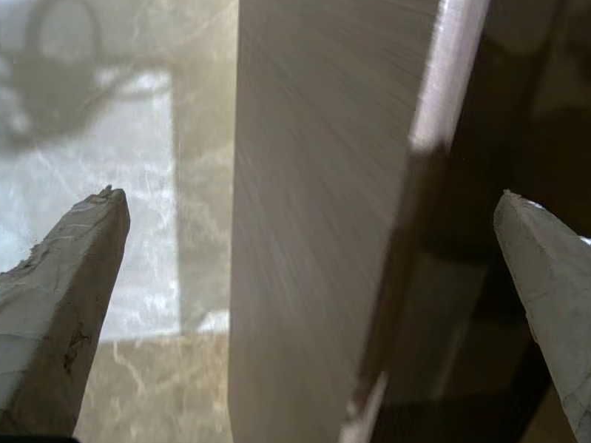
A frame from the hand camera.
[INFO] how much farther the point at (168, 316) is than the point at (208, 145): 115 mm
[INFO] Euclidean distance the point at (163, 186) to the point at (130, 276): 150 mm
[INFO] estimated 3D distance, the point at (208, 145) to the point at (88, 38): 178 mm
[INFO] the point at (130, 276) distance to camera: 668 mm
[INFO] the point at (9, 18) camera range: 478 mm
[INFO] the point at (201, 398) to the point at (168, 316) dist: 143 mm
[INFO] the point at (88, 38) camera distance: 507 mm
